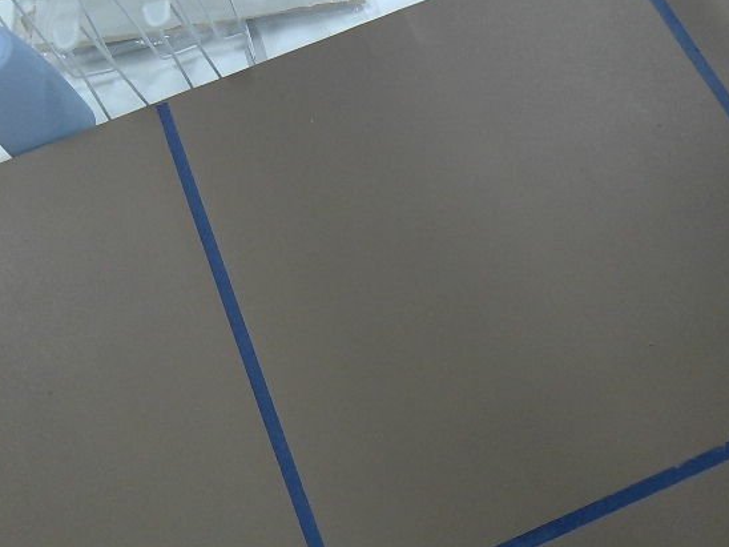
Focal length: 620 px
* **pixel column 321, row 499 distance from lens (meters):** 0.408
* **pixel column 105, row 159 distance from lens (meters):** 0.490
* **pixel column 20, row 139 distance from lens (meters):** 0.499
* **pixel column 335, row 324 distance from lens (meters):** 0.441
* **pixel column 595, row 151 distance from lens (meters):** 0.465
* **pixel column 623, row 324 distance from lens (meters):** 0.427
